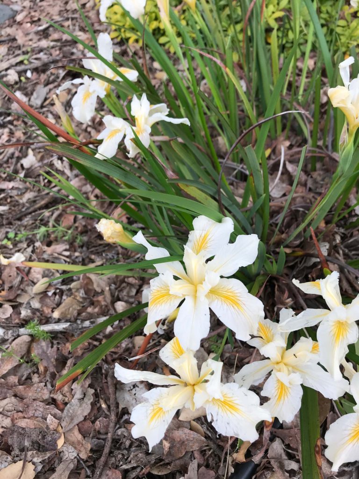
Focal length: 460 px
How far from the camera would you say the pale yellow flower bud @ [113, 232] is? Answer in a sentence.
I'd say 29 centimetres.
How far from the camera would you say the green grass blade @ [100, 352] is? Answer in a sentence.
I'd say 30 centimetres.
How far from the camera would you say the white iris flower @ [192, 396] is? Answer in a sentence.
I'd say 26 centimetres.
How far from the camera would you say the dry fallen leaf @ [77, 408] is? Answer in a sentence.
I'd say 35 centimetres.
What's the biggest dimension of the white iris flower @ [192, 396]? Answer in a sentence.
It measures roughly 9 centimetres.
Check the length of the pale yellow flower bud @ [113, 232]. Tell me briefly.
3 centimetres, roughly.
